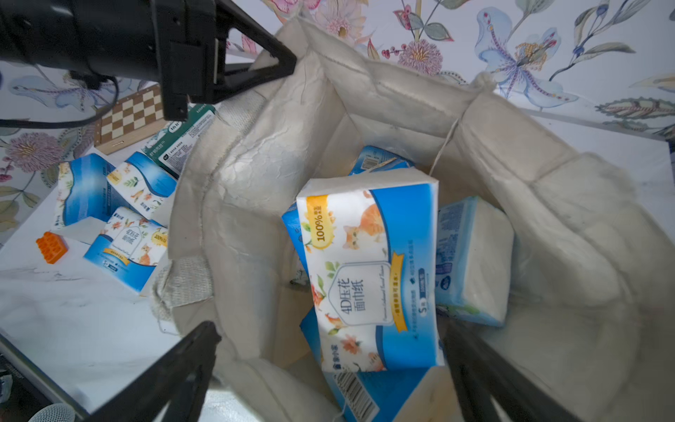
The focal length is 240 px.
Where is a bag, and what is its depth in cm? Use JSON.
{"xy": [568, 257], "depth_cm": 15.8}
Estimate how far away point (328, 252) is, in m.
0.156
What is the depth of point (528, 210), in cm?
16.4
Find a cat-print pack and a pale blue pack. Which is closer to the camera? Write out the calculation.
Cat-print pack: pixel (369, 216), depth: about 14.8 cm
Pale blue pack: pixel (376, 160), depth: about 28.4 cm
Compare the depths: 14.8 < 28.4
Answer: cat-print pack
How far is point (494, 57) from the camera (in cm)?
44.6
